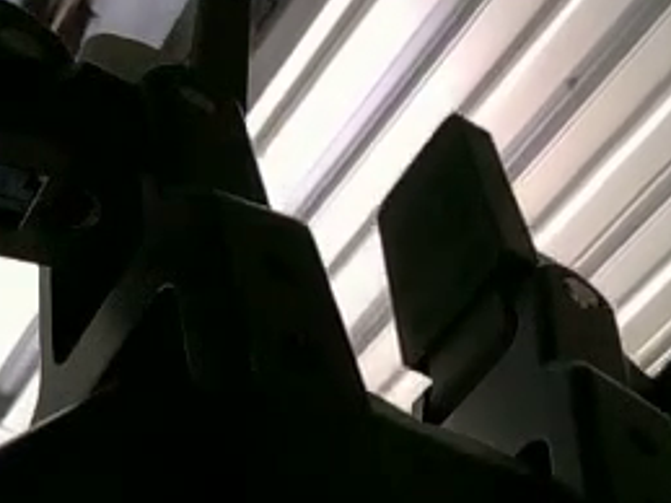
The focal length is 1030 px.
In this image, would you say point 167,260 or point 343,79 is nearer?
point 167,260

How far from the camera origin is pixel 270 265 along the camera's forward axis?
9.0 centimetres

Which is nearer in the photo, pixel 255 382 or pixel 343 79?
pixel 255 382

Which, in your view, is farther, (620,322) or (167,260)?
(620,322)

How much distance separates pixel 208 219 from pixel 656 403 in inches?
2.23

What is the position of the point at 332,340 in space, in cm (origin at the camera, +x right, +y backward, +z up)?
(0.0, -8.6, -0.7)

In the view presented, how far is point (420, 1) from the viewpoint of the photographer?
23.9 centimetres

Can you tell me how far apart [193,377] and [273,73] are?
17.3 centimetres

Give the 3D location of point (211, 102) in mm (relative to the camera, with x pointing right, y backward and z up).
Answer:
(-14, -114, 17)

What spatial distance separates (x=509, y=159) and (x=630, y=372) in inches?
6.18

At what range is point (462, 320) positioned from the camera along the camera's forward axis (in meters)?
0.13

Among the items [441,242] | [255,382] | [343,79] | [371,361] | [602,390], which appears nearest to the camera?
[255,382]

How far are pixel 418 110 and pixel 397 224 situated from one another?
110 millimetres

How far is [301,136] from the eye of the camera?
25.9 cm

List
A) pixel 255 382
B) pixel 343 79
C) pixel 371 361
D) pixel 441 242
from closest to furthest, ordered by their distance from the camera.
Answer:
pixel 255 382 → pixel 441 242 → pixel 343 79 → pixel 371 361

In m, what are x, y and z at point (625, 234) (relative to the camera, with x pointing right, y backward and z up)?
(0.080, -0.288, 0.005)

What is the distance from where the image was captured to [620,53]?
0.828ft

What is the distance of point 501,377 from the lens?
116 millimetres

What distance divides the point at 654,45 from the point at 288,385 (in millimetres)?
202

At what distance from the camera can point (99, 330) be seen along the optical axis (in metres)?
0.10

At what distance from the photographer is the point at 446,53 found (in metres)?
0.25

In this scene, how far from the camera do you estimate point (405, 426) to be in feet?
0.28
